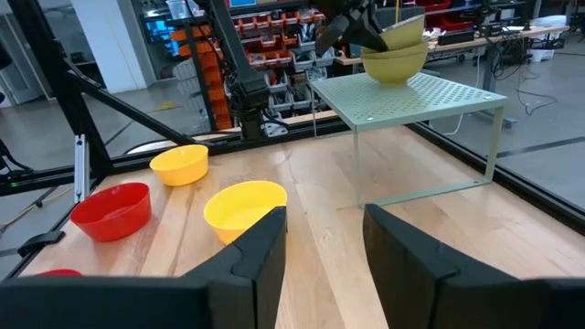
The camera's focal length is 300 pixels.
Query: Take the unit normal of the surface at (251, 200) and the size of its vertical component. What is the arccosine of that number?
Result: About 68°.
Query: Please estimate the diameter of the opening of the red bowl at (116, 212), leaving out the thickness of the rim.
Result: About 104 mm.
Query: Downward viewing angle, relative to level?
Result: About 27°.
